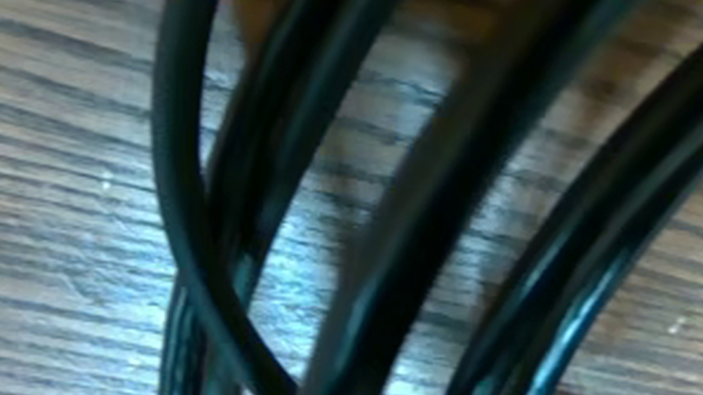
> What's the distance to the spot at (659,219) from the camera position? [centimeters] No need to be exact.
8 cm
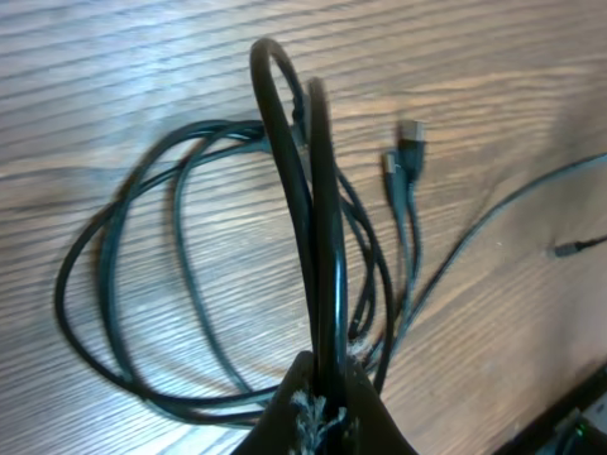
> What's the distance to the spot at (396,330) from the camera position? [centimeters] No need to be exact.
31 cm
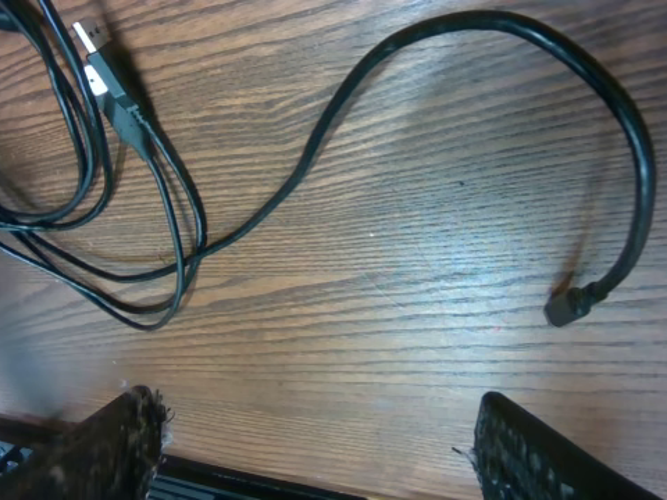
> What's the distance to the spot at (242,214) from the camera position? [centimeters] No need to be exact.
23 cm
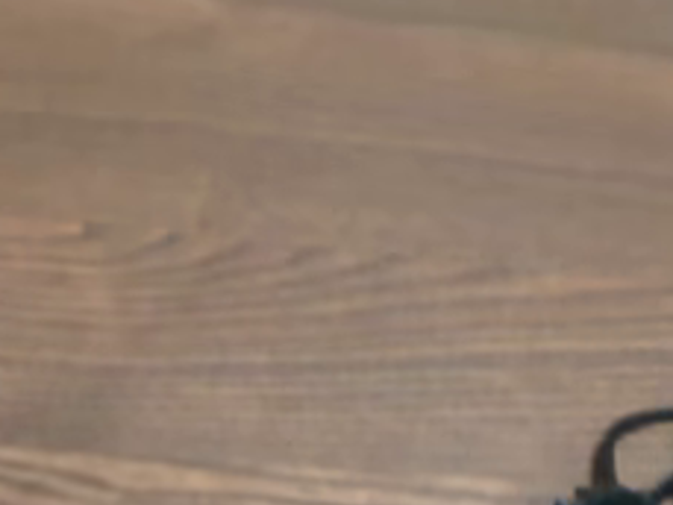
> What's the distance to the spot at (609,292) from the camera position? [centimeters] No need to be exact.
41 cm
